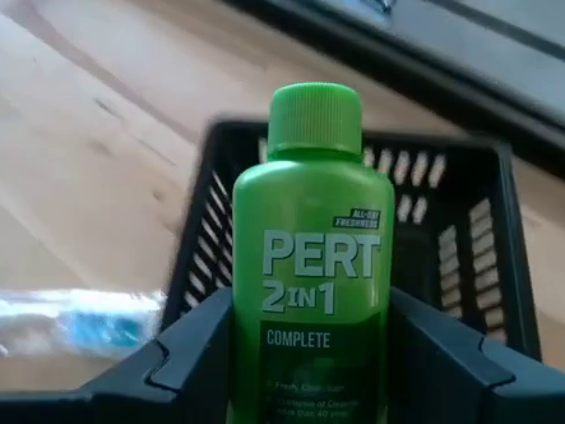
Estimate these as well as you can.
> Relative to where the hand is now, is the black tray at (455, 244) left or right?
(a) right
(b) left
(a)
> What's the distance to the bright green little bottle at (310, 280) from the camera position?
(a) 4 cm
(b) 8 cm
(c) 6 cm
(b)
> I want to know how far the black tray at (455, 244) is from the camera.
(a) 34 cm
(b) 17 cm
(b)
